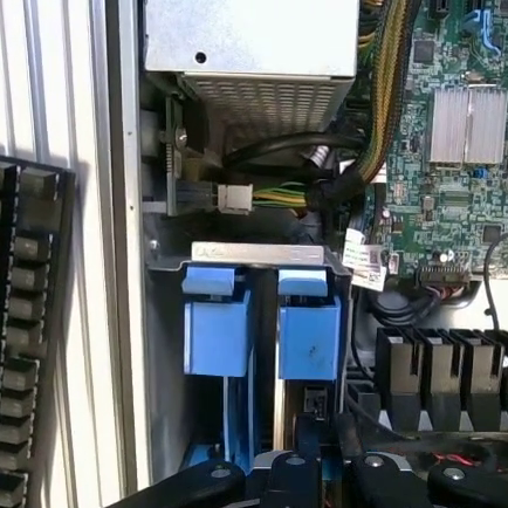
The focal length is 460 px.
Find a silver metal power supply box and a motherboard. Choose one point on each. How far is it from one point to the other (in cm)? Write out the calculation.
Silver metal power supply box: pixel (270, 64), depth ≈ 13.6 cm
Motherboard: pixel (499, 151), depth ≈ 27.2 cm
Gap across the image ≈ 13.1 cm
Depth gap = 27.2 − 13.6 = 13.6 cm
Straight-line distance = √(gap across the image² + depth gap²) = √(13.1² + 13.6²) = 18.9 cm
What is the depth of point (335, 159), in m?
0.295
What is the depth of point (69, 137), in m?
0.302
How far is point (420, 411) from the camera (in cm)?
23.2
